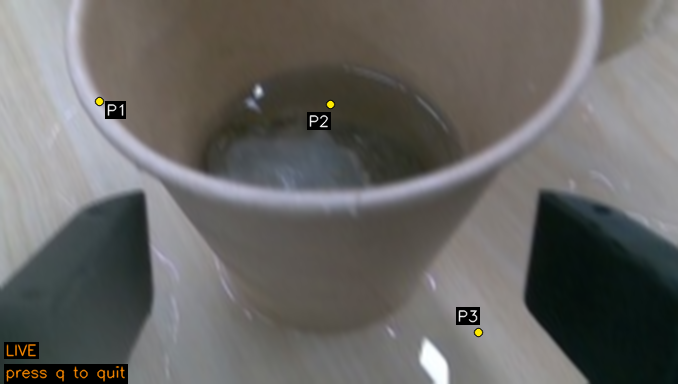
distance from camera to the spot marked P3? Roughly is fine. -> 135 mm.
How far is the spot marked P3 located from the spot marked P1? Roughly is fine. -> 104 mm.
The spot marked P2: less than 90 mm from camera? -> No.
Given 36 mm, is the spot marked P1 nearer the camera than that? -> No.
